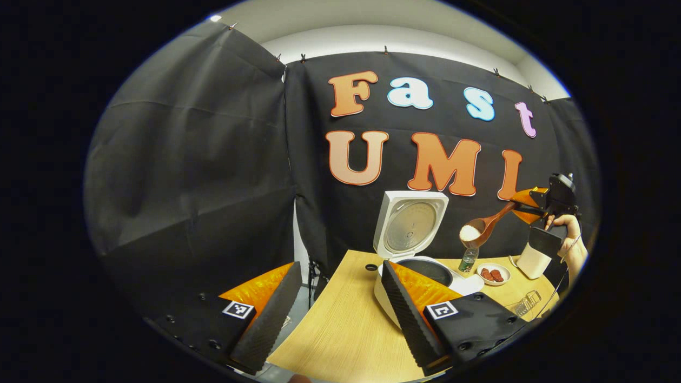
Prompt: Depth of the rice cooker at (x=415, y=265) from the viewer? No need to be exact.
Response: 51 centimetres.

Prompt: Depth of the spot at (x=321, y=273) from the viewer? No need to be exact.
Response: 120 centimetres.

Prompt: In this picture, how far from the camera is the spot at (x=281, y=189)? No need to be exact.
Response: 90 centimetres.

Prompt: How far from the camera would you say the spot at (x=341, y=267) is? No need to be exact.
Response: 73 centimetres.

